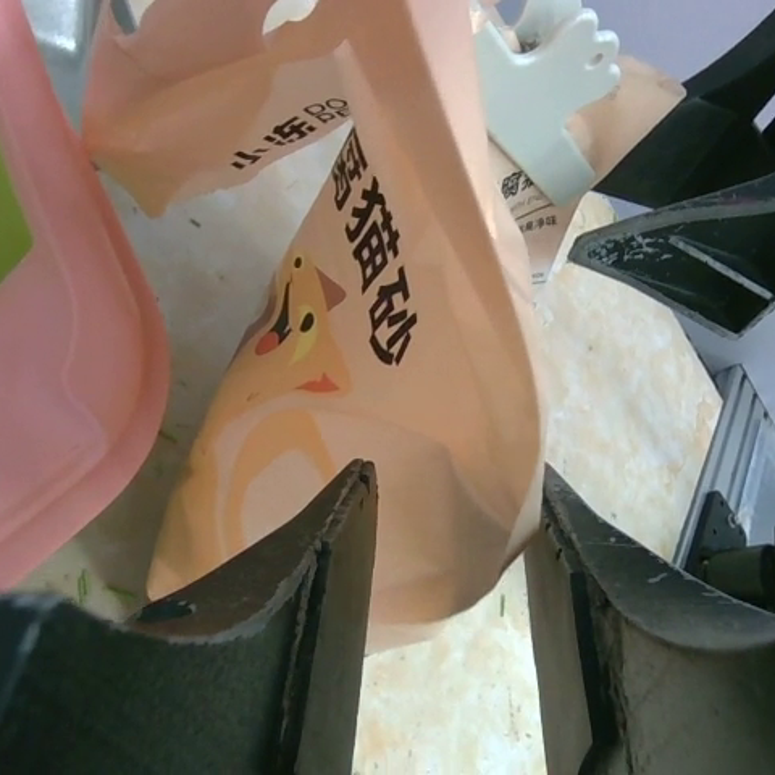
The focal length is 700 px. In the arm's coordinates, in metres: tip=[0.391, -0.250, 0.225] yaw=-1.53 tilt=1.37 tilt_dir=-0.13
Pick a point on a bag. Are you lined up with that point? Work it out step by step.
Bag: pixel (425, 351)
Spot straight below the gripper: (449, 478)
Offset right in the picture ≈ -0.013 m
Offset up in the picture ≈ 0.023 m
Picture right, in the arm's axes = (cos(yaw), sin(yaw)) = (cos(-1.53), sin(-1.53)) = (0.041, -0.999)
Picture up, in the arm's axes = (-sin(yaw), cos(yaw)) = (0.999, 0.041)
Move = offset right × picture right + offset up × picture up = -0.013 × (0.041, -0.999) + 0.023 × (0.999, 0.041) = (0.022, 0.014) m
Goal = tip + move = (0.391, -0.250) + (0.022, 0.014) = (0.413, -0.236) m
Length of the move = √(0.022² + 0.014²) = 0.026 m
Lined up (within 0.02 m)? 0.026 ≥ 0.02, so no
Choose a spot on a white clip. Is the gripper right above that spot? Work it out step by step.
White clip: pixel (540, 84)
Spot straight below the gripper: (449, 478)
Offset right in the picture ≈ 0.027 m
Offset up in the picture ≈ 0.129 m
Picture right, in the arm's axes = (cos(yaw), sin(yaw)) = (cos(-1.53), sin(-1.53)) = (0.041, -0.999)
Picture up, in the arm's axes = (-sin(yaw), cos(yaw)) = (0.999, 0.041)
Move = offset right × picture right + offset up × picture up = 0.027 × (0.041, -0.999) + 0.129 × (0.999, 0.041) = (0.130, -0.022) m
Goal = tip + move = (0.391, -0.250) + (0.130, -0.022) = (0.521, -0.272) m
Length of the move = √(0.130² + (-0.022)²) = 0.132 m
Lined up (within 0.02 m)? 0.132 ≥ 0.02, so no
